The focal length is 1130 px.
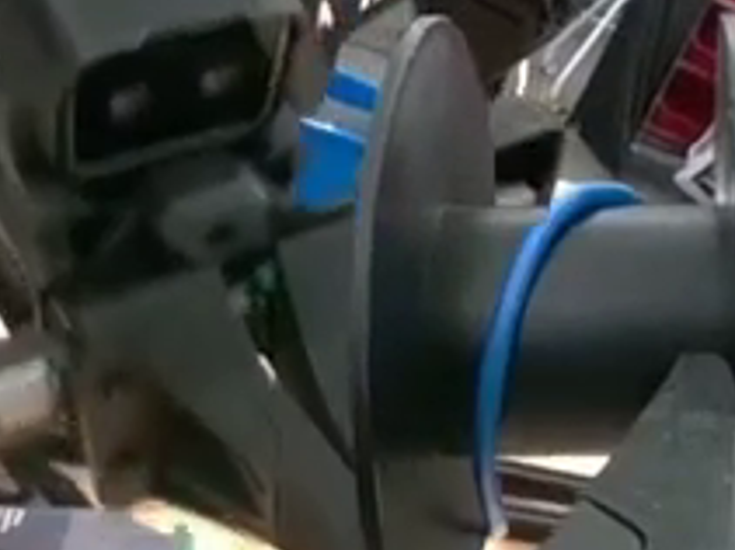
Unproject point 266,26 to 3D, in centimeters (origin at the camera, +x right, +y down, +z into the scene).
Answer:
(-1.9, -5.1, 23.9)

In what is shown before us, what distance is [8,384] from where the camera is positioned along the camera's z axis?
0.252 meters

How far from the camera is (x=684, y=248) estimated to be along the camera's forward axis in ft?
0.400

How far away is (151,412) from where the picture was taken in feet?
0.760

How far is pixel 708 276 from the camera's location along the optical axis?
11.9 cm

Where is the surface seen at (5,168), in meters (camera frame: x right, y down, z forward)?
(-0.075, -0.023, 0.266)

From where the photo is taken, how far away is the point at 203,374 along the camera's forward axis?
0.738ft

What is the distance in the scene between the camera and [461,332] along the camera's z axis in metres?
0.129

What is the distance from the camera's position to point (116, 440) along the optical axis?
238mm

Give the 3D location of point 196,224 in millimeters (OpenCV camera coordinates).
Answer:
(-32, -11, 241)

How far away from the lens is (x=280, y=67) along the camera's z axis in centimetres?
24.9

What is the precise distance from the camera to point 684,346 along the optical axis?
0.120 metres
